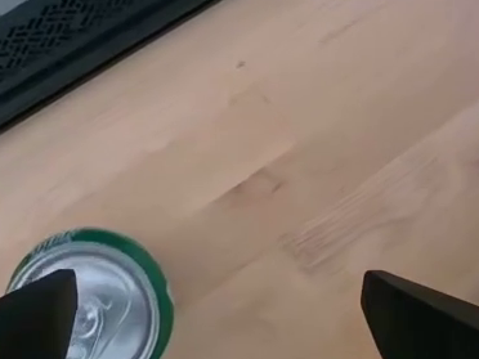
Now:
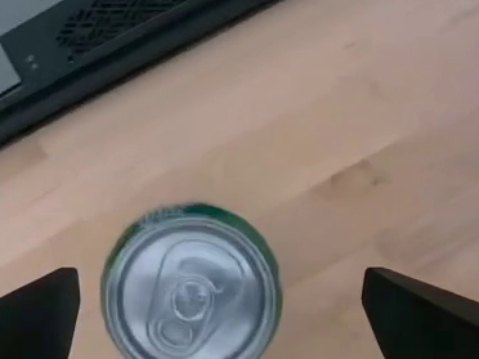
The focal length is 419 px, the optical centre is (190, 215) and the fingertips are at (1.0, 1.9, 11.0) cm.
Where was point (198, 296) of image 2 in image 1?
[88, 315]
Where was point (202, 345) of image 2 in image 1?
out of view
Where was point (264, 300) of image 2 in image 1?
[150, 311]
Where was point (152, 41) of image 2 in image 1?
[61, 70]
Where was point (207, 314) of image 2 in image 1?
[98, 330]
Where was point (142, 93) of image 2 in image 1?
[50, 123]
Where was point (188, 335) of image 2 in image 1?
[83, 352]
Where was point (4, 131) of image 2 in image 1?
out of view
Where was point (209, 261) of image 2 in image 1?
[97, 283]
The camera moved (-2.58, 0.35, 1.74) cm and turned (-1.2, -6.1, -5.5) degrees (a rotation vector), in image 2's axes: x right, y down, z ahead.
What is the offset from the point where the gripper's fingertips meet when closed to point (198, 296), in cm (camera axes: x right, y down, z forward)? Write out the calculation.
In image 1: (88, 315)
Lens distortion: small
Corrected for the turn = (88, 315) rotated by (1.2, 6.1, 5.5) degrees = (126, 296)
Parallax in x = 126 - 198 = -72 px
Pixels from centre = 126 - 190 = -64 px
Depth = (focal length * move right - pixels from centre * move ahead) / parallax = (419 * (-2.58) - (-64) * 1.74) / (-72) = (-1081.02 - (-111.36)) / (-72) = -969.66 / (-72) = 13.5 cm
Right of the camera = (x - centre x) * depth / focal length = (198 - 190) * 13.5 / 419 = 0.3 cm
Down from the camera = (y - centre y) * depth / focal length = (296 - 215) * 13.5 / 419 = 2.6 cm
Offset = (right, down, depth) - fingertips = (0.3, 2.6, 13.5) - (1.0, 1.9, 11.0) = (-0.7, 0.7, 2.5) cm
Between the fingers? no
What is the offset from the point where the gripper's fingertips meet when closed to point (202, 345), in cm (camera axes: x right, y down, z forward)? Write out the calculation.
In image 1: out of view, so can't triangulate
Depth by eye ~ 13.4 cm
Right of the camera = (x - centre x) * depth / focal length = (202 - 190) * 13.4 / 419 = 0.4 cm
Down from the camera = (y - centre y) * depth / focal length = (345 - 215) * 13.4 / 419 = 4.2 cm
Offset = (right, down, depth) - fingertips = (0.4, 4.2, 13.4) - (1.0, 1.9, 11.0) = (-0.6, 2.3, 2.4) cm
Between the fingers? no
